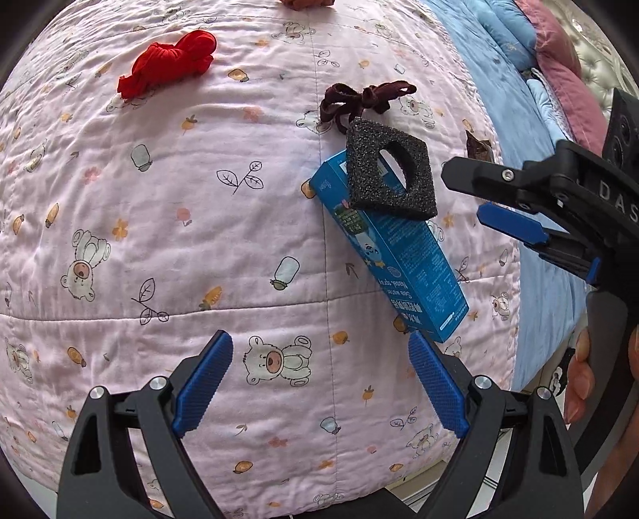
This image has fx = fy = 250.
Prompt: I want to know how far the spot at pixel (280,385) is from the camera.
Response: 187 millimetres

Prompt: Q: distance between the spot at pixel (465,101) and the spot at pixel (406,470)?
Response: 571 millimetres

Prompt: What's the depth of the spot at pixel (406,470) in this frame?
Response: 239 millimetres

